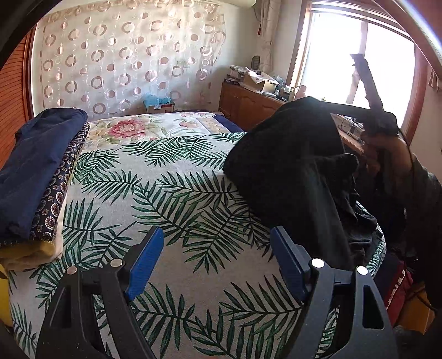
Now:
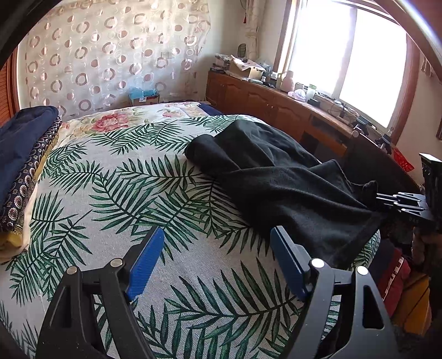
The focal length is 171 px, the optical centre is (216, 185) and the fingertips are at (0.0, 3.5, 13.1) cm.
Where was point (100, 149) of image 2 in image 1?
[134, 159]
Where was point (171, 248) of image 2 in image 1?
[222, 258]
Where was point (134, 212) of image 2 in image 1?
[182, 225]
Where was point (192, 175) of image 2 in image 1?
[231, 191]
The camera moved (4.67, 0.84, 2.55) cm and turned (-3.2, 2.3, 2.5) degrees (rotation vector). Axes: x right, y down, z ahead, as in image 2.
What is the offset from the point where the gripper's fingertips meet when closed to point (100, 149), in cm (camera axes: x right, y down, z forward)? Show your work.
Match in image 1: (134, 159)
Lens distortion: too large to triangulate
Depth: about 25.6 cm
Right of the camera: about -21.6 cm
Down from the camera: about -6.7 cm
From the fingertips = (right, down, depth) - fingertips = (-21.6, -6.7, 25.6) - (0.0, 3.5, 13.1) = (-21.6, -10.2, 12.5) cm
Between the fingers? no
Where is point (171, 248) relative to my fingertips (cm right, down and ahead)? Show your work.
Match in image 1: (222, 258)
Lens distortion: too large to triangulate
Depth: about 15.6 cm
Right of the camera: about -4.5 cm
Down from the camera: about 6.2 cm
From the fingertips = (right, down, depth) - fingertips = (-4.5, 6.2, 15.6) - (0.0, 3.5, 13.1) = (-4.5, 2.7, 2.5) cm
Between the fingers? no
